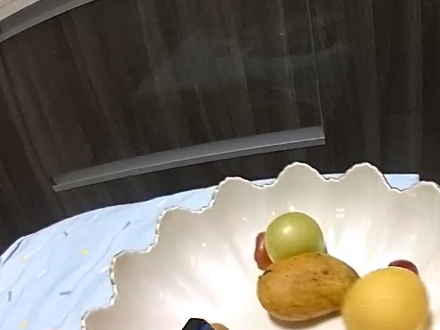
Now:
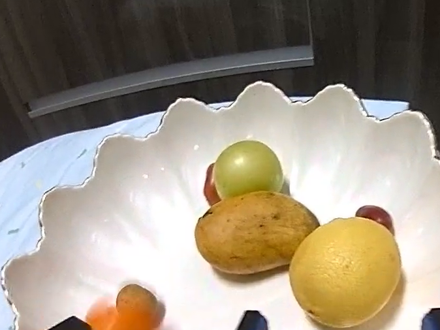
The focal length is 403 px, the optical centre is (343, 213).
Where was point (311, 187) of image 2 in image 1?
[346, 248]
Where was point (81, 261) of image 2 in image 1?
[151, 316]
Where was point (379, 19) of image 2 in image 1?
[382, 98]
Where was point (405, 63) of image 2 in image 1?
[407, 134]
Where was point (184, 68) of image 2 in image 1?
[206, 149]
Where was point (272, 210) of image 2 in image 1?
[321, 267]
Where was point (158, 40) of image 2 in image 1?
[180, 122]
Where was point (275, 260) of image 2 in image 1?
[327, 307]
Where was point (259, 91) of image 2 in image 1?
[297, 171]
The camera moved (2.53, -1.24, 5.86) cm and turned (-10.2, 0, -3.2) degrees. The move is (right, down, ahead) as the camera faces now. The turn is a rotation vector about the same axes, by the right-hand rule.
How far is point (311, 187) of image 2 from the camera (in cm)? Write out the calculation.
In image 1: (346, 248)
Lens distortion: small
Without the rotation = (346, 248) rotated by (10.2, 0, 3.2) degrees = (346, 176)
Shift in x = 346 − 311 = 35 px
Pixels from centre = 346 − 343 = 3 px
Depth = (focal length × move right − pixels from centre × move ahead) ÷ shift = (403 × 2.53 − 3 × 5.86) ÷ 35 = (1019.59 − 17.58) ÷ 35 = 1002.01 ÷ 35 = 28.6 cm
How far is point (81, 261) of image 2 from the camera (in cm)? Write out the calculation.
In image 1: (151, 316)
Lens distortion: too large to triangulate
Estimated depth ≈ 23.1 cm
